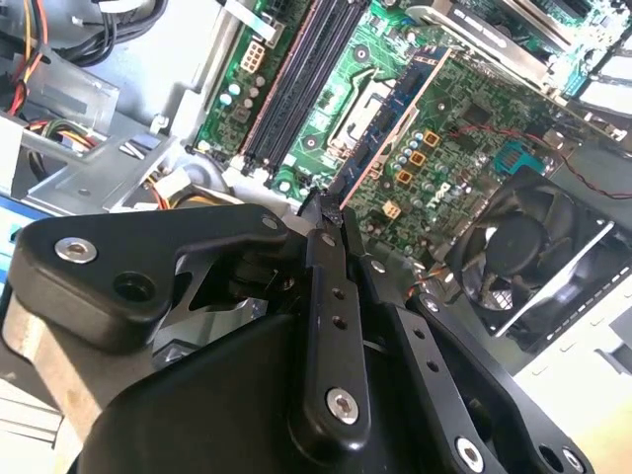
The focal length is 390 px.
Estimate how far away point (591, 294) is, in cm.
21.3
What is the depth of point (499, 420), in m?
0.085
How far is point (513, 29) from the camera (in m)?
0.279
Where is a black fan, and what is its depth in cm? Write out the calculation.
Pixel: (533, 247)
Edge pixels: (484, 326), (582, 203)
Size in the image = √((582 - 484)² + (326 - 203)²) = 157 px
Actual size ≈ 9.2 cm
Depth = focal length · actual size / size in the image = 390 · 9.2 / 157 = 22.9 cm
